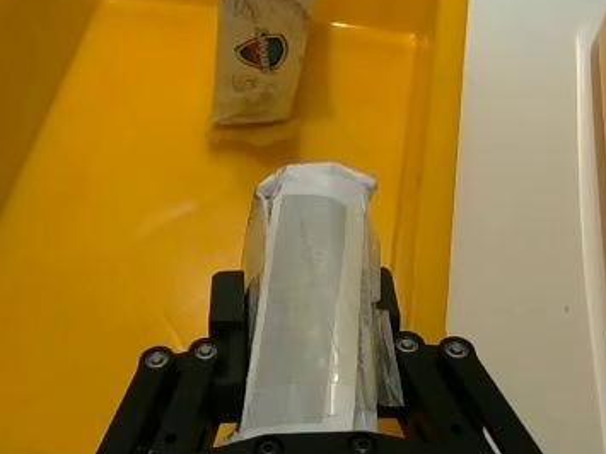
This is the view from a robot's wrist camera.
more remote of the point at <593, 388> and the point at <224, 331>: the point at <593, 388>
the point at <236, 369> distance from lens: 15.1 cm
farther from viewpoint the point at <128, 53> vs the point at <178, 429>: the point at <128, 53>
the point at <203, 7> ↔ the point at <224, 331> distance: 20.6 cm
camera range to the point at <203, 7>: 31.6 cm
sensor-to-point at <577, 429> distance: 24.0 cm
